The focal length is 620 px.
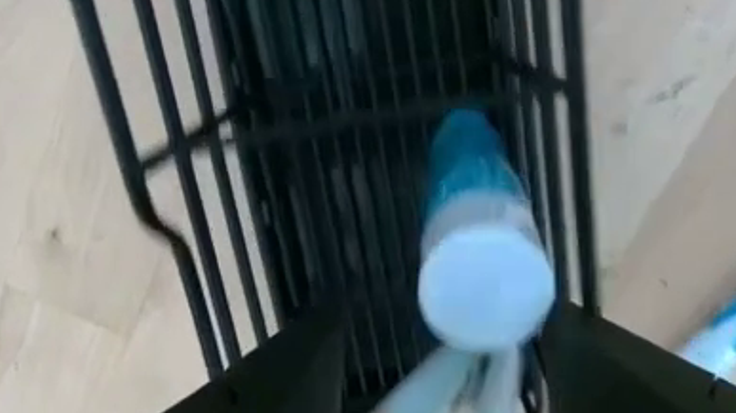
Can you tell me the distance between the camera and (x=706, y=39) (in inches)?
6.99

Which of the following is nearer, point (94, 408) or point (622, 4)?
point (622, 4)

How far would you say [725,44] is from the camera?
178 mm

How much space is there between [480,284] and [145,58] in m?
0.138

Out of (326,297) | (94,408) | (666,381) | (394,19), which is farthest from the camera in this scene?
(94,408)

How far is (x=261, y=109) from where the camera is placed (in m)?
0.185

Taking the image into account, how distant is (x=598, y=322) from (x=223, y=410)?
57mm

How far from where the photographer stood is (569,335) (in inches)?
3.62

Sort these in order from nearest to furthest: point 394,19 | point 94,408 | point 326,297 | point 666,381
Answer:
1. point 666,381
2. point 394,19
3. point 326,297
4. point 94,408

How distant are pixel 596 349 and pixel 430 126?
0.107 m

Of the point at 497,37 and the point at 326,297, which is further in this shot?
the point at 326,297

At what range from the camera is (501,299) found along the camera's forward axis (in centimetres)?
9.1

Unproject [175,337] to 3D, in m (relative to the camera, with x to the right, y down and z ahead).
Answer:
(-0.068, 0.047, 0.220)

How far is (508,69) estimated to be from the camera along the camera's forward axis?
6.86 inches

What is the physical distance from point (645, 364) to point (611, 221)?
5.09 inches

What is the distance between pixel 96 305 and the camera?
216 millimetres

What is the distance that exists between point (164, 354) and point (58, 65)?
0.104 metres

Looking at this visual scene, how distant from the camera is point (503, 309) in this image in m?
0.092

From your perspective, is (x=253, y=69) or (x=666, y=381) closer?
(x=666, y=381)

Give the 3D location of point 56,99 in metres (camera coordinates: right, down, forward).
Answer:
(-0.096, -0.033, 0.192)

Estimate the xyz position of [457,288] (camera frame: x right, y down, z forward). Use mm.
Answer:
(13, 12, 91)

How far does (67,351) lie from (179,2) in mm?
135

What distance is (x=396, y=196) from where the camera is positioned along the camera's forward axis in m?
0.189
